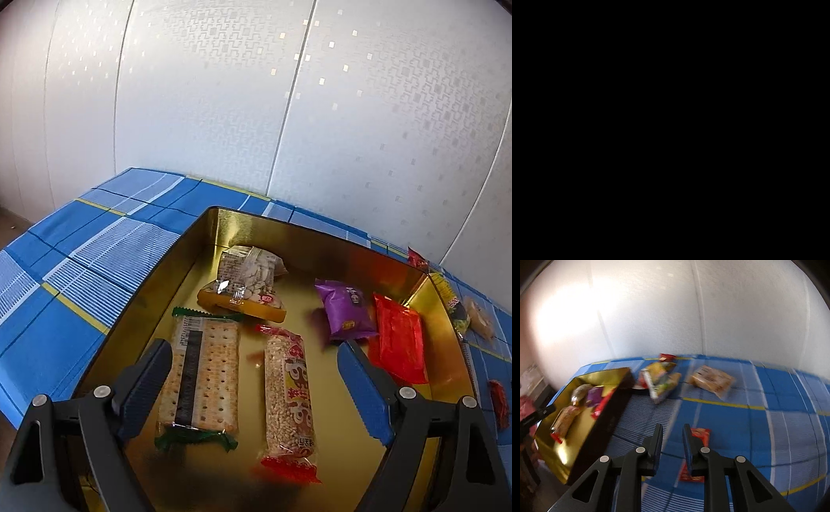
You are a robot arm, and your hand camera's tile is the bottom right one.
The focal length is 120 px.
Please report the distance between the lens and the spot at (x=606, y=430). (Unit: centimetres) Estimated at 18.1 cm.
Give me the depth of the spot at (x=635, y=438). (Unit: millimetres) The camera is 187 mm from the spot at (x=635, y=438).
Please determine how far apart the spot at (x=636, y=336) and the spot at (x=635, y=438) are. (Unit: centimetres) approx 36.3 cm
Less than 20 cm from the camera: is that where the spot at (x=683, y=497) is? Yes
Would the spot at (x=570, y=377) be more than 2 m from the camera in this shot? No
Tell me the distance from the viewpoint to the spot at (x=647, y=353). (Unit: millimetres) That's 433 mm.
